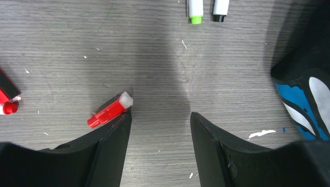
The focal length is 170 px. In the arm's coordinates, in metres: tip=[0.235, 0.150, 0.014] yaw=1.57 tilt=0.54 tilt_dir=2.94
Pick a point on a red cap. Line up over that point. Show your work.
Red cap: at (109, 110)
Spot straight below the gripper: (158, 113)
Gap right in the image ~ -0.042 m
Gap up in the image ~ 0.009 m
Image right, in the arm's axes = (cos(yaw), sin(yaw)) = (cos(1.57), sin(1.57)) = (0.001, 1.000)
Image up, in the arm's axes = (-sin(yaw), cos(yaw)) = (-1.000, 0.001)
Move = gap right * image right + gap up * image up = -0.042 * (0.001, 1.000) + 0.009 * (-1.000, 0.001) = (-0.009, -0.042) m
Target = tip + move = (0.235, 0.150) + (-0.009, -0.042) = (0.226, 0.108) m
Length of the move = sqrt((-0.009)**2 + (-0.042)**2) = 0.043 m
Lined up before the move (within 0.02 m)? 0.043 >= 0.02, so no
